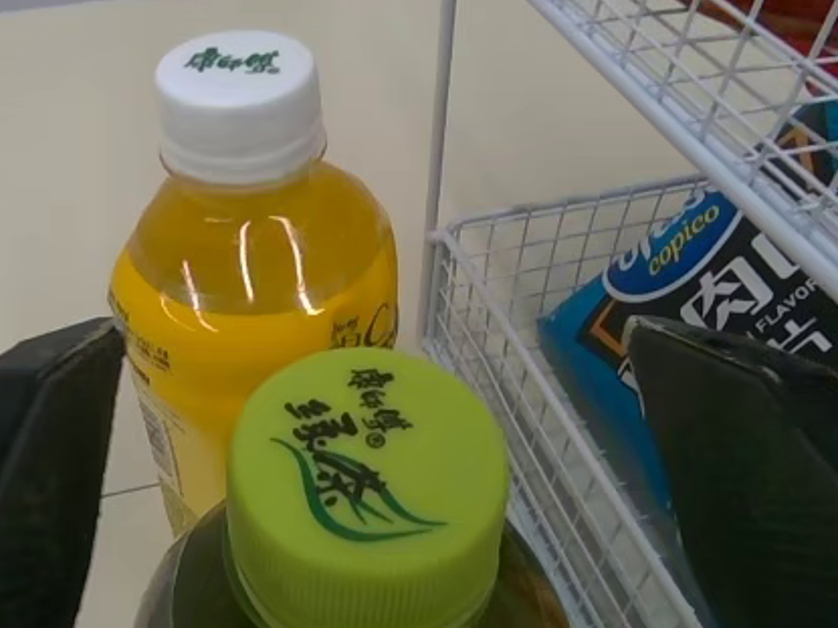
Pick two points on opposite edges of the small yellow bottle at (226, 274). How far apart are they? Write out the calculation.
Actual span: about 5.8 cm
Opposite edges: (112, 306), (390, 230)
Span in the image = sqrt((390 - 112)^2 + (306 - 230)^2) = 288 px
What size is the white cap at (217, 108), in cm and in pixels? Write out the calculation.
Actual span: about 2.8 cm
Opposite edges: (161, 113), (320, 100)
Span in the image = sqrt((320 - 161)^2 + (113 - 100)^2) = 160 px
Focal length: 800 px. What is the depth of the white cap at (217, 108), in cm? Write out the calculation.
Depth = focal length * actual span / span in the image = 800 * 2.8 / 160 = 14.0 cm
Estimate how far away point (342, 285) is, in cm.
15.0
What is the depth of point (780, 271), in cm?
18.8
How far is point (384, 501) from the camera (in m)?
0.07
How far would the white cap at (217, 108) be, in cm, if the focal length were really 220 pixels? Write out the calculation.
Depth = focal length * actual span / span in the image = 220 * 2.8 / 160 = 3.9 cm
